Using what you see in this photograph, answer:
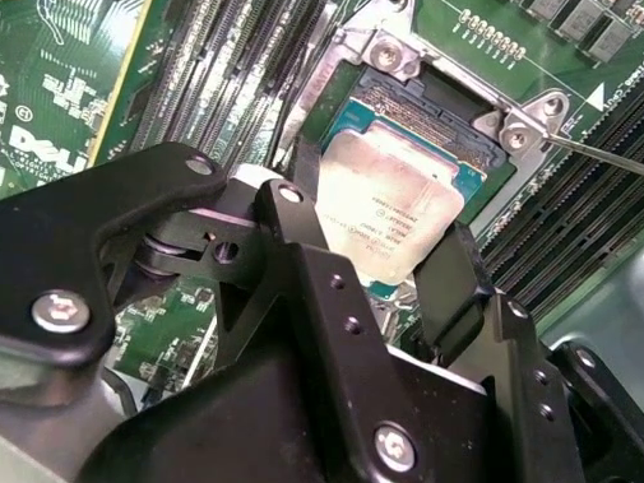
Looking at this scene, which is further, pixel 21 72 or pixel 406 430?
pixel 21 72

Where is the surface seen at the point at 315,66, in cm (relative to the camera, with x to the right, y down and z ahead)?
(-0.2, -5.1, 14.6)

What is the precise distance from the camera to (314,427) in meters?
0.069

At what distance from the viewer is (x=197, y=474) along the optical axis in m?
0.057

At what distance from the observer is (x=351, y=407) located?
0.216ft

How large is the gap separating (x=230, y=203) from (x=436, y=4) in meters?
0.080

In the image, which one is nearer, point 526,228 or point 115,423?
point 115,423

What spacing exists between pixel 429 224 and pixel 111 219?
0.097m

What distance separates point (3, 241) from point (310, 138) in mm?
103

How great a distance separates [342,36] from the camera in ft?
0.453

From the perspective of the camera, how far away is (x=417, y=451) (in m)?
0.065

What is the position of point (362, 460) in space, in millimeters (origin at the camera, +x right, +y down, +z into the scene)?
(5, 26, 60)

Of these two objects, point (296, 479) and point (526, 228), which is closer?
point (296, 479)

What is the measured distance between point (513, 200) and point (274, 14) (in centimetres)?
9.5

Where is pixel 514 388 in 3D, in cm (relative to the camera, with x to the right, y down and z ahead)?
(3.5, 2.6, 9.0)

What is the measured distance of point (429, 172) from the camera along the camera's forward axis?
145mm

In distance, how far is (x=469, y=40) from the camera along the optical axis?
0.460 feet

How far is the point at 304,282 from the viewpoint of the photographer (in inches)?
3.34

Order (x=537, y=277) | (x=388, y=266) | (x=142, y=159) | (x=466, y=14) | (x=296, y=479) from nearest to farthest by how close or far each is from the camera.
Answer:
(x=296, y=479) < (x=142, y=159) < (x=466, y=14) < (x=388, y=266) < (x=537, y=277)

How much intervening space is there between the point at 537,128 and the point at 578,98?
0.015m

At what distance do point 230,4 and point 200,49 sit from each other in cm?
1.5

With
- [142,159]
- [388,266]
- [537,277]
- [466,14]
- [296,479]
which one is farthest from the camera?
[537,277]

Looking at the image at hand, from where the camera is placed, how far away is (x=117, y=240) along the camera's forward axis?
86mm
